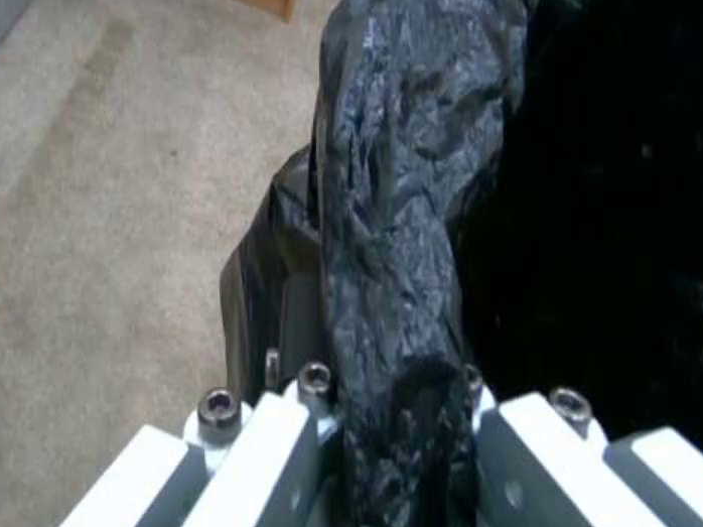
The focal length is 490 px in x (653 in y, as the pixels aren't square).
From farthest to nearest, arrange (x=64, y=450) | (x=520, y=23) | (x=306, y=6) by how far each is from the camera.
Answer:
(x=306, y=6) → (x=64, y=450) → (x=520, y=23)

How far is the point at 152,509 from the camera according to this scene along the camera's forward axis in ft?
0.235

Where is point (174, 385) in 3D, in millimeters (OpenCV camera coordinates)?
(-186, 96, 507)

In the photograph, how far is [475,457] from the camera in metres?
0.095

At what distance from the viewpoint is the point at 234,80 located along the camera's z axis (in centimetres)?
86.6

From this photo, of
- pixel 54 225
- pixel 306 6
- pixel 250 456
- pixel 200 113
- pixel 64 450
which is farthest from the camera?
pixel 306 6

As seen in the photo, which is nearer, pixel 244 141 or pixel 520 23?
pixel 520 23

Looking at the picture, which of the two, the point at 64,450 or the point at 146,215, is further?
the point at 146,215

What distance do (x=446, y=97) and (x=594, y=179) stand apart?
0.130 meters

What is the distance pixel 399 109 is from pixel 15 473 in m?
0.454

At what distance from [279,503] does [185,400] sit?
46.2cm

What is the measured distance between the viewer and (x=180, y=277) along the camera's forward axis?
1.923 feet

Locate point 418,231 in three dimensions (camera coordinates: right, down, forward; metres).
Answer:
(0.013, -0.005, 0.098)

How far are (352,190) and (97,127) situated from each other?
27.15 inches

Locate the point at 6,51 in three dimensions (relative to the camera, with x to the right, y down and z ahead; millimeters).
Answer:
(-510, -235, 688)

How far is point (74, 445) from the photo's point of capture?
43.5 centimetres

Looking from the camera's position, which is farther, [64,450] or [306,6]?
[306,6]

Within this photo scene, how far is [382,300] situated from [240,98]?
0.805m

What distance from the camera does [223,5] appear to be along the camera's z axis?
1006mm

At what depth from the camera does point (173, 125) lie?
0.737 metres

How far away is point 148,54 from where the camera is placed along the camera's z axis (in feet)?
2.674

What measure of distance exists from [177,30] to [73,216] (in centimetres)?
42.1

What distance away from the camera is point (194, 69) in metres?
0.839
